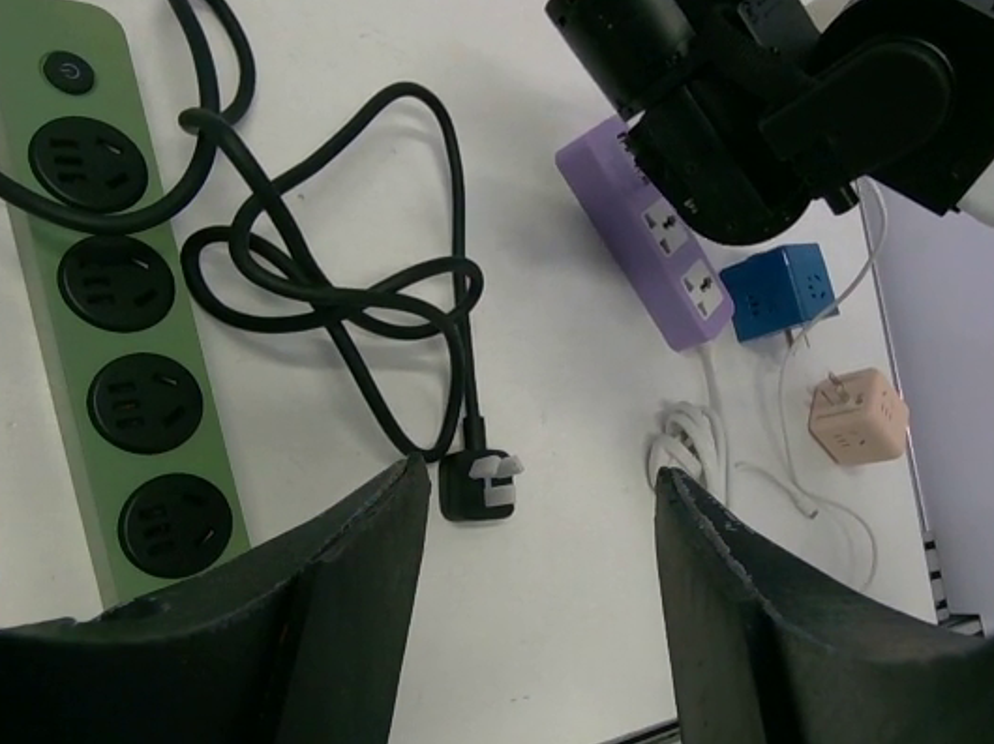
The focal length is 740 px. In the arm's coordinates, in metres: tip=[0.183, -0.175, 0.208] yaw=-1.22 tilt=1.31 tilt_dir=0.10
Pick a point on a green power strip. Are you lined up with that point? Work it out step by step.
Green power strip: at (156, 495)
Spot straight below the gripper: (212, 553)
Error right in the picture: about -0.031 m
Error up in the picture: about 0.015 m
Picture right, in the arm's axes = (cos(yaw), sin(yaw)) = (cos(-1.22), sin(-1.22)) = (0.344, -0.939)
Picture up, in the arm's axes = (-sin(yaw), cos(yaw)) = (0.939, 0.344)
Move = error right * picture right + error up * picture up = -0.031 * (0.344, -0.939) + 0.015 * (0.939, 0.344) = (0.003, 0.034) m
Goal = tip + move = (0.183, -0.175) + (0.003, 0.034) = (0.186, -0.141) m
Distance to move = sqrt(0.003^2 + 0.034^2) = 0.034 m
Lined up (within 0.02 m)? 0.034 >= 0.02, so no
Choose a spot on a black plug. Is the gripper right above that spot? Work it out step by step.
Black plug: at (479, 476)
Spot straight below the gripper: (212, 553)
Error right in the picture: about 0.110 m
Error up in the picture: about 0.046 m
Picture right, in the arm's axes = (cos(yaw), sin(yaw)) = (cos(-1.22), sin(-1.22)) = (0.344, -0.939)
Picture up, in the arm's axes = (-sin(yaw), cos(yaw)) = (0.939, 0.344)
Move = error right * picture right + error up * picture up = 0.110 * (0.344, -0.939) + 0.046 * (0.939, 0.344) = (0.081, -0.087) m
Goal = tip + move = (0.183, -0.175) + (0.081, -0.087) = (0.264, -0.262) m
Distance to move = sqrt(0.081^2 + (-0.087)^2) = 0.119 m
Lined up (within 0.02 m)? 0.119 >= 0.02, so no
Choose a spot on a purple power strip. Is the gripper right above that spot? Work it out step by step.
Purple power strip: at (653, 246)
Spot straight below the gripper: (212, 553)
Error right in the picture: about 0.222 m
Error up in the picture: about 0.210 m
Picture right, in the arm's axes = (cos(yaw), sin(yaw)) = (cos(-1.22), sin(-1.22)) = (0.344, -0.939)
Picture up, in the arm's axes = (-sin(yaw), cos(yaw)) = (0.939, 0.344)
Move = error right * picture right + error up * picture up = 0.222 * (0.344, -0.939) + 0.210 * (0.939, 0.344) = (0.274, -0.136) m
Goal = tip + move = (0.183, -0.175) + (0.274, -0.136) = (0.457, -0.311) m
Distance to move = sqrt(0.274^2 + (-0.136)^2) = 0.306 m
Lined up (within 0.02 m)? 0.306 >= 0.02, so no
